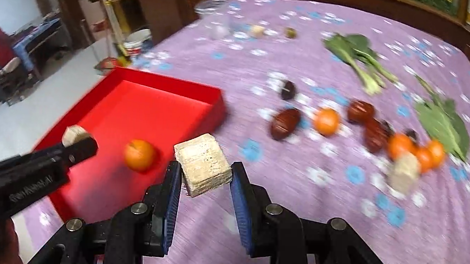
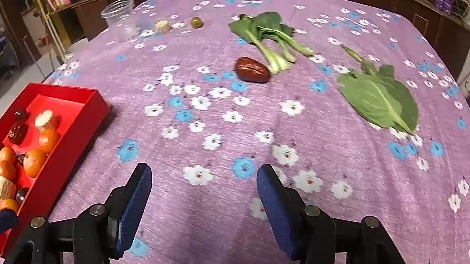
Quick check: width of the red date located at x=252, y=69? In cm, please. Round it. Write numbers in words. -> Three centimetres.
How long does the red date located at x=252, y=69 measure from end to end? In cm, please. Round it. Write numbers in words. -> Five centimetres.
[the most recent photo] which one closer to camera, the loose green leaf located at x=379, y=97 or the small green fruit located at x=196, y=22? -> The loose green leaf.
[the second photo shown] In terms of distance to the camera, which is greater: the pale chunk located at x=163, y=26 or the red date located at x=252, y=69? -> The pale chunk.
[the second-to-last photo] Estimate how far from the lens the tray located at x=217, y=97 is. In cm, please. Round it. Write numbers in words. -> Twenty-five centimetres.
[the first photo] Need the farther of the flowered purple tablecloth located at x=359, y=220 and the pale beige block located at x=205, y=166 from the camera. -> The flowered purple tablecloth.
